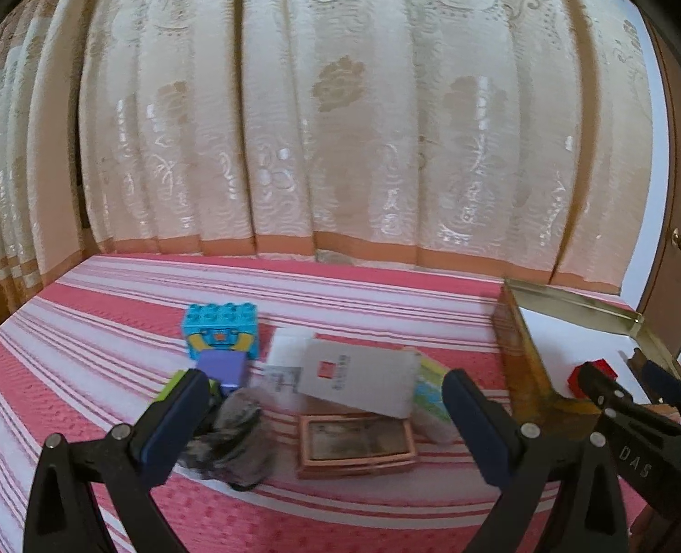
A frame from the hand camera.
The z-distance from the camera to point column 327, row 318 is 29.5 cm.
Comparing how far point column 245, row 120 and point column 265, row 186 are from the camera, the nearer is point column 245, row 120.
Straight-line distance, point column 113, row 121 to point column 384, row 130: 44.5 cm.
